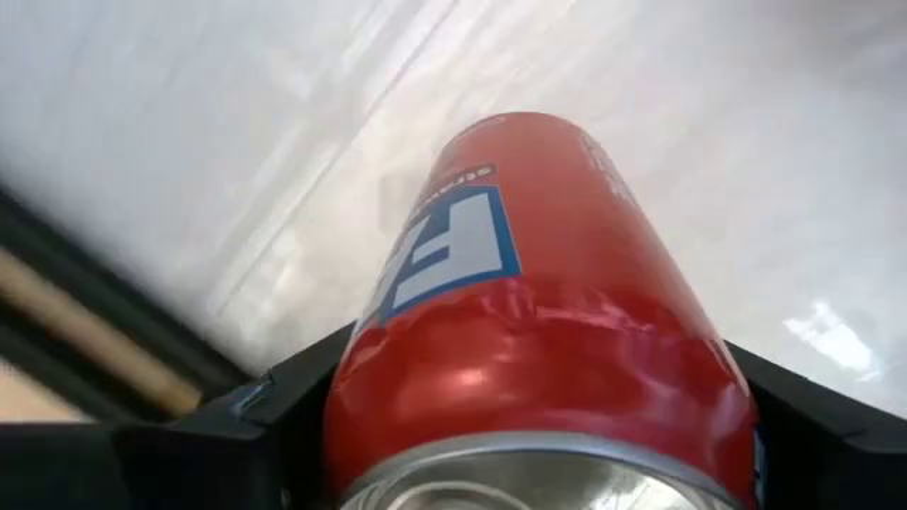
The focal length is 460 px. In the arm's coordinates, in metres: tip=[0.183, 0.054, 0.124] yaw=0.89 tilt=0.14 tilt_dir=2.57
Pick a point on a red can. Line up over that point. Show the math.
Red can: pixel (536, 376)
Where the gripper would land: (481, 242)
Gap right in the image ~ 0.001 m
Gap up in the image ~ 0.016 m (measured in the arm's xy plane; from this camera angle, the point appears below the landing spot)
Image right, in the arm's axes = (cos(yaw), sin(yaw)) = (cos(0.89), sin(0.89)) = (0.629, 0.777)
Image up, in the arm's axes = (-sin(yaw), cos(yaw)) = (-0.777, 0.629)
Move = gap right * image right + gap up * image up = 0.001 * (0.629, 0.777) + 0.016 * (-0.777, 0.629) = (-0.012, 0.011) m
Target = tip + move = (0.183, 0.054) + (-0.012, 0.011) = (0.171, 0.065) m
Length of the move = sqrt((-0.012)**2 + 0.011**2) = 0.016 m
Already lined up (within 0.02 m)? 0.016 < 0.02, so yes
